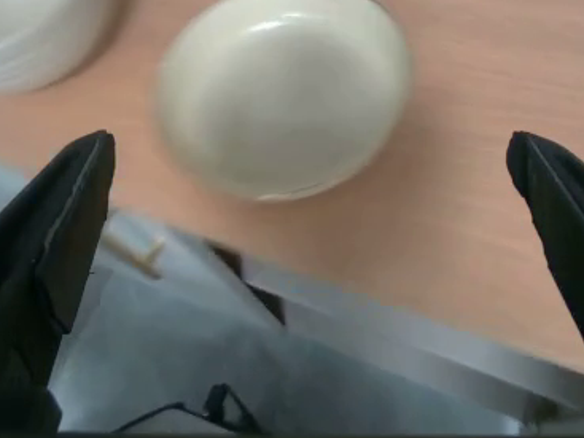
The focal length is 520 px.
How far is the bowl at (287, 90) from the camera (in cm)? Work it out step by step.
Real span: about 13.8 cm
Edge pixels: (158, 90), (409, 90)
Span in the image = 409 - 158 = 251 px
Depth = focal length * real span / span in the image = 520 * 13.8 / 251 = 28.6 cm
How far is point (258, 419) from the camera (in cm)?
94.5
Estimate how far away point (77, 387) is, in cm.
103.5
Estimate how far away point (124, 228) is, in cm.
43.3
